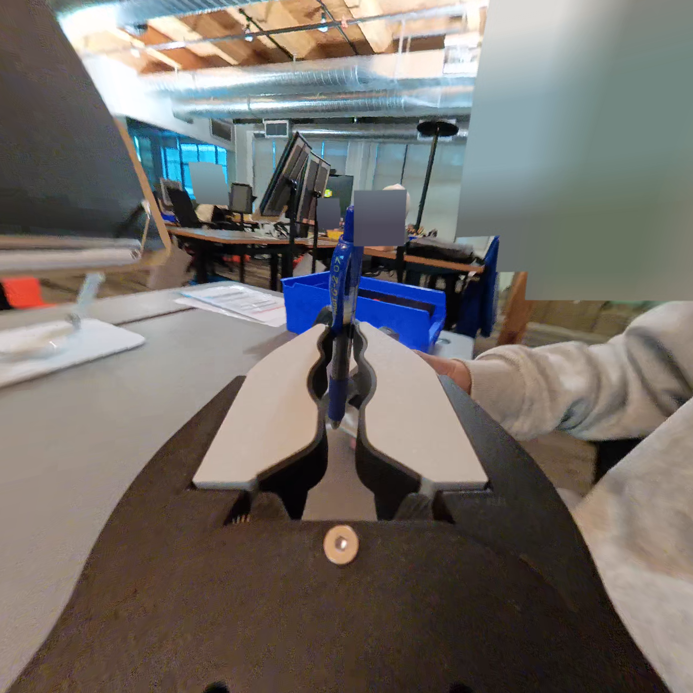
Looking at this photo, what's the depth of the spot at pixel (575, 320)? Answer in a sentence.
The camera sees the spot at pixel (575, 320) at a depth of 387.9 cm.
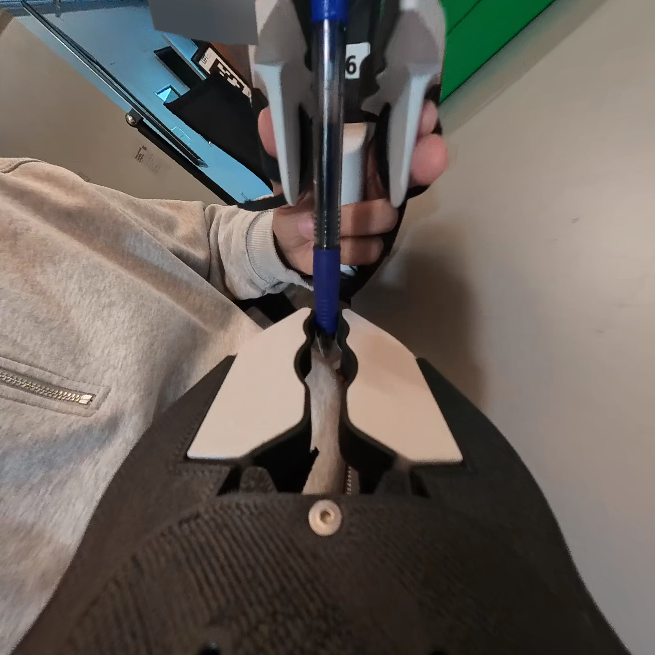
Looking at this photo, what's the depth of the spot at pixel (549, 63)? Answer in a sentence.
The camera sees the spot at pixel (549, 63) at a depth of 22.3 cm.
